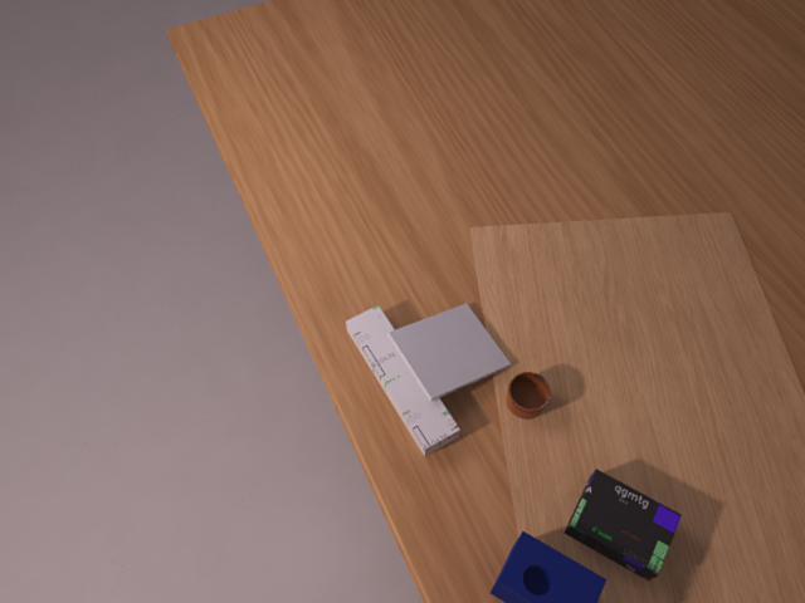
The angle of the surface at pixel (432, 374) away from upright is 77 degrees.
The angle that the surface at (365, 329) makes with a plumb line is 90 degrees.
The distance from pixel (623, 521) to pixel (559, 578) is 3 inches.
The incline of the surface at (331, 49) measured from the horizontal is 0 degrees.
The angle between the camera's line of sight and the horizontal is 59 degrees.
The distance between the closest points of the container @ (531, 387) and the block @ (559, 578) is 4 inches.
